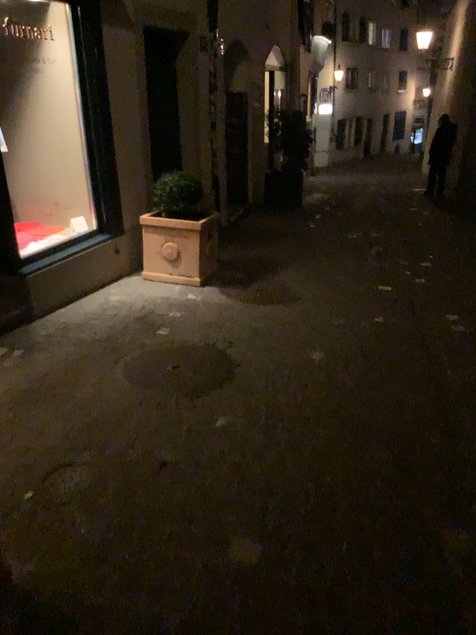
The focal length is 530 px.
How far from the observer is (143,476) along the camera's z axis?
7.05ft

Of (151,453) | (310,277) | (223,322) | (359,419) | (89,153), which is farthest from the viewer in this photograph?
(310,277)

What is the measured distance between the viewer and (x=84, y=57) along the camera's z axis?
409 centimetres

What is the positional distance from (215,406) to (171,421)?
26cm

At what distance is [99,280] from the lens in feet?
14.6

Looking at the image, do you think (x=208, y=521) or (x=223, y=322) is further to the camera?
(x=223, y=322)

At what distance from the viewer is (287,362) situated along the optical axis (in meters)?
3.16

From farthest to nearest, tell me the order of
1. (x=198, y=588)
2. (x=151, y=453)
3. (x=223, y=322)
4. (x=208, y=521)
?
1. (x=223, y=322)
2. (x=151, y=453)
3. (x=208, y=521)
4. (x=198, y=588)

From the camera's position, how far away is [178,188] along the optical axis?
4.48m

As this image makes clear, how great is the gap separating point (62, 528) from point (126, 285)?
2799 mm

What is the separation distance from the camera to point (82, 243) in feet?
14.0

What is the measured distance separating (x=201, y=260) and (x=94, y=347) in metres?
1.61

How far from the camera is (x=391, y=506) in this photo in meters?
2.01

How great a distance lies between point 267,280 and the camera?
15.4 ft

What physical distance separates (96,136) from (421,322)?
2923 mm

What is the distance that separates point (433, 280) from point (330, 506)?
130 inches

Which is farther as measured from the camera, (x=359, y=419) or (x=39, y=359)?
(x=39, y=359)

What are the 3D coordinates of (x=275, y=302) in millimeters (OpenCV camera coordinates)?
(299, -62, 4148)

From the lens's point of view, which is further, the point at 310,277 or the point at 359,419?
the point at 310,277

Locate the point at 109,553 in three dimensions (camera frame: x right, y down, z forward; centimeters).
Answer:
(-43, 81, 177)

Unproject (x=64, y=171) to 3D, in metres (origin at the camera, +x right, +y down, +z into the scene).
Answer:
(-1.51, -1.22, 4.65)

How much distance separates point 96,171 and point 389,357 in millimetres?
2784

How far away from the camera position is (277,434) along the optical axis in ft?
8.08
